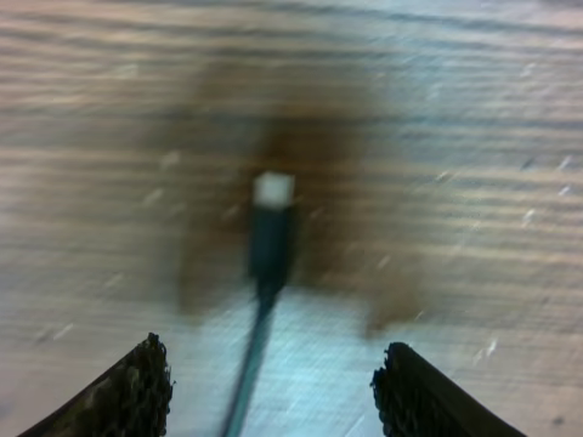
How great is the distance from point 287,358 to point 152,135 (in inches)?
2.85

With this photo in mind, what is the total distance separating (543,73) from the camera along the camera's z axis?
9.1 cm

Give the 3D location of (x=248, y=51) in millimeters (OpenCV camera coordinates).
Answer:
(-10, -40, 93)

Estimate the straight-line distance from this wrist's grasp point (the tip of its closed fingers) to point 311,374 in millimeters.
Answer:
25

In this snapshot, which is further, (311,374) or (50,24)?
(311,374)

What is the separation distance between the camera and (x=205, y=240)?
0.349 ft

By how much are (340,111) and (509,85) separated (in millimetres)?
40

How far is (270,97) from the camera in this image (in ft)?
0.313

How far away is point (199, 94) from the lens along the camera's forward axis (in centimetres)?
9.6

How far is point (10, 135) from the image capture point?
0.101 m

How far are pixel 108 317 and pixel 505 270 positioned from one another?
4.39 inches

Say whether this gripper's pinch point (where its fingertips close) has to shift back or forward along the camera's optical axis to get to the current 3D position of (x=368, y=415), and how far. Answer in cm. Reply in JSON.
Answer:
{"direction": "forward", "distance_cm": 2.4}

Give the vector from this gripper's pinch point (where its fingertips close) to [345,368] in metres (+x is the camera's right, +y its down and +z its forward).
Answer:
(0.018, 0.009, 0.020)

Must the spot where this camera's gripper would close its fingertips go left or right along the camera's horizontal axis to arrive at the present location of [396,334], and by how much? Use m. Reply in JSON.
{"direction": "right", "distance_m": 0.032}

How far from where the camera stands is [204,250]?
0.107 metres

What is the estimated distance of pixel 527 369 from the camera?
0.112m

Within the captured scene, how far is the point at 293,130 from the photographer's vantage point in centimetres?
9.7

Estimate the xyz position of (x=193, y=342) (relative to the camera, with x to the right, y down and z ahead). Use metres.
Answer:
(-0.029, 0.036, 0.115)

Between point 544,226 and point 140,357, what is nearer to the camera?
point 140,357

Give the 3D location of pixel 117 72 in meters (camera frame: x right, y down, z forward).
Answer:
(-0.043, -0.036, 0.095)

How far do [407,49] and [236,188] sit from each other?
5.3cm

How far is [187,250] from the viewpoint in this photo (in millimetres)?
107

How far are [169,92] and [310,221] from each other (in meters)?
0.048

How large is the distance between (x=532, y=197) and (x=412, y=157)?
32 millimetres
